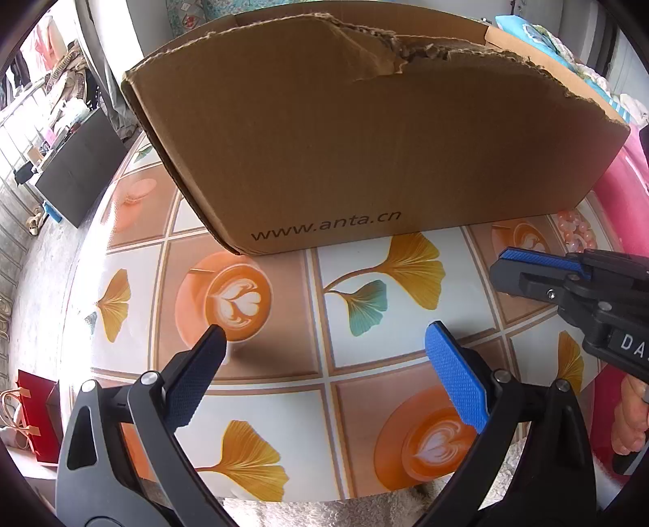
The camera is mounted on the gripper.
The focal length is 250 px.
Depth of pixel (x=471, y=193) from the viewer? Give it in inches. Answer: about 4.4 in
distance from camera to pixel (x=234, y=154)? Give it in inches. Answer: about 3.0 in
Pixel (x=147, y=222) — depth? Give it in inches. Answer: about 6.2 in
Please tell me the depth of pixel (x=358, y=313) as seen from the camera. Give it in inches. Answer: about 4.8 in
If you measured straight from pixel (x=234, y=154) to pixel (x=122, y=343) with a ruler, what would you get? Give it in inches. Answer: about 5.5 in
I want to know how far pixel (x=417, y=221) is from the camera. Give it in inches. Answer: about 5.2 in
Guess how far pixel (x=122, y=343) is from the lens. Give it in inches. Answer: about 4.4 in
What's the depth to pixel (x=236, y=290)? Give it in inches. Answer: about 5.1 in
